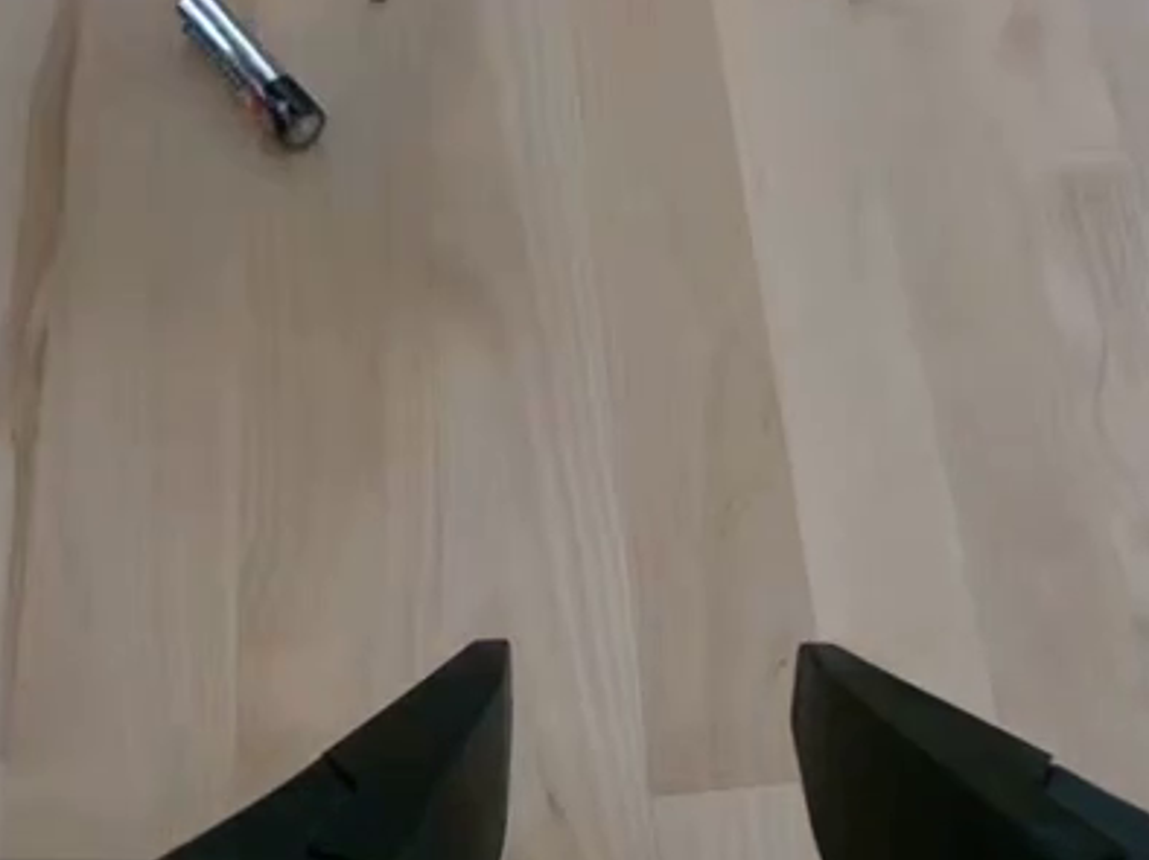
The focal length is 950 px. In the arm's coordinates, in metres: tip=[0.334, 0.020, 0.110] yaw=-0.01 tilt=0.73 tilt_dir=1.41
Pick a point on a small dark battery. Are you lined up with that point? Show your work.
Small dark battery: pixel (263, 83)
Spot straight below the gripper: (545, 773)
Gap right in the image ~ -0.081 m
Gap up in the image ~ 0.174 m
Image right, in the arm's axes = (cos(yaw), sin(yaw)) = (cos(-0.01), sin(-0.01)) = (1.000, -0.010)
Image up, in the arm's axes = (-sin(yaw), cos(yaw)) = (0.010, 1.000)
Move = gap right * image right + gap up * image up = -0.081 * (1.000, -0.010) + 0.174 * (0.010, 1.000) = (-0.079, 0.175) m
New position = tip + move = (0.334, 0.020) + (-0.079, 0.175) = (0.255, 0.195) m
Length of the move = sqrt((-0.079)**2 + 0.175**2) = 0.192 m
Lined up (within 0.02 m)? 0.192 >= 0.02, so no
